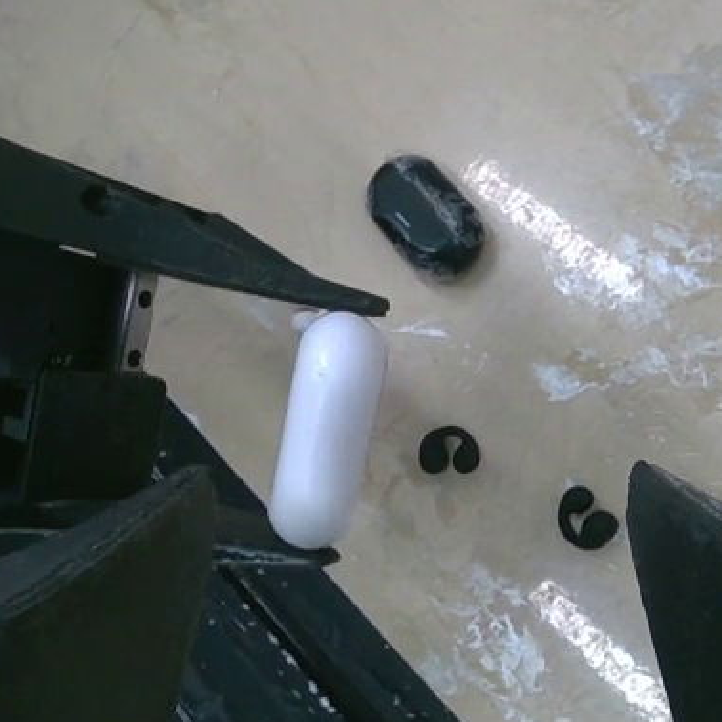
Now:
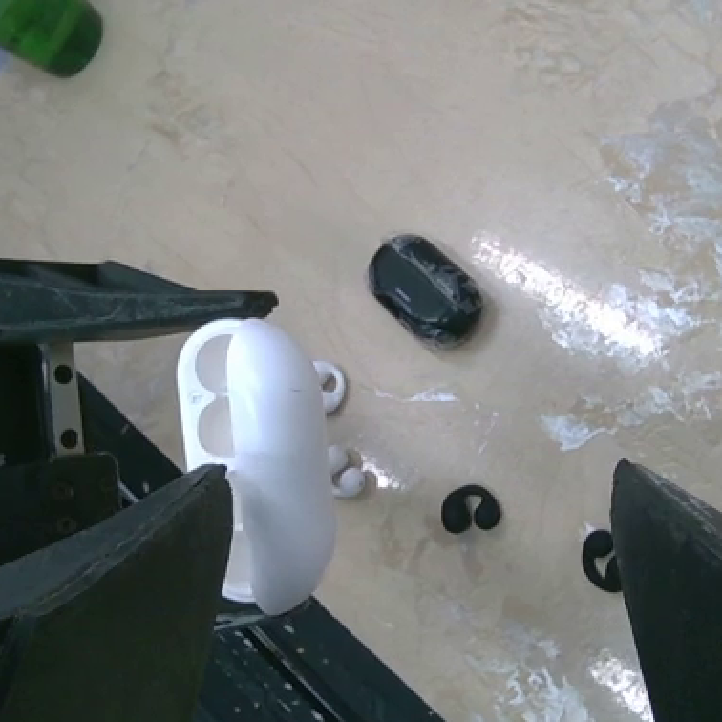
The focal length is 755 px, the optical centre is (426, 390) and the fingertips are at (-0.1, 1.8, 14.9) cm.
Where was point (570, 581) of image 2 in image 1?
[542, 533]
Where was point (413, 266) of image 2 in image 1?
[417, 190]
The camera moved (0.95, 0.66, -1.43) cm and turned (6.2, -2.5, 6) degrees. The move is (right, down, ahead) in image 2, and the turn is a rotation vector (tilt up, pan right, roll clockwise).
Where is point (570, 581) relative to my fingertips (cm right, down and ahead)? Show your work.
Match in image 1: (542, 533)
Lens distortion: small
With the camera's turn undone = (542, 533) rotated by (-6.2, 2.5, -6) degrees = (599, 606)
Parallax in x = 599 - 570 = 29 px
Pixels from centre = 599 - 426 = 173 px
Depth = (focal length · move right - pixels from centre · move ahead) / parallax = (755 · 0.95 - 173 · (-1.43)) / 29 = (717.25 - (-247.39)) / 29 = 964.64 / 29 = 33.3 cm
Right of the camera = (x - centre x) · depth / focal length = (570 - 426) · 33.3 / 755 = 6.4 cm
Down from the camera = (y - centre y) · depth / focal length = (581 - 390) · 33.3 / 755 = 8.4 cm
Offset = (right, down, depth) - fingertips = (6.4, 8.4, 33.3) - (-0.1, 1.8, 14.9) = (6.5, 6.6, 18.4) cm
Between the fingers? no
